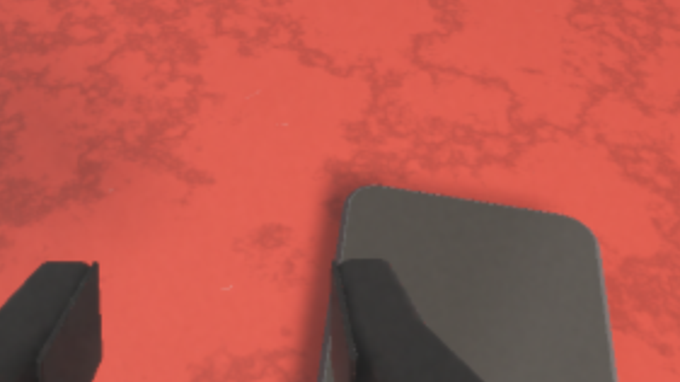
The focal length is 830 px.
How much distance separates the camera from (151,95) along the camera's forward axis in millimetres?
278

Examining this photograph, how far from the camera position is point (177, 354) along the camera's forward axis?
0.22 metres

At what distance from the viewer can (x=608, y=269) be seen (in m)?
0.25

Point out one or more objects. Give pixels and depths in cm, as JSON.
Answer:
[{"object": "phone", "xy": [499, 322], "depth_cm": 22.4}]

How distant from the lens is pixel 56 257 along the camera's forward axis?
23.2 cm

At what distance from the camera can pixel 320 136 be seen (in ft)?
0.90

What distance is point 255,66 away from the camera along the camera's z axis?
292 millimetres
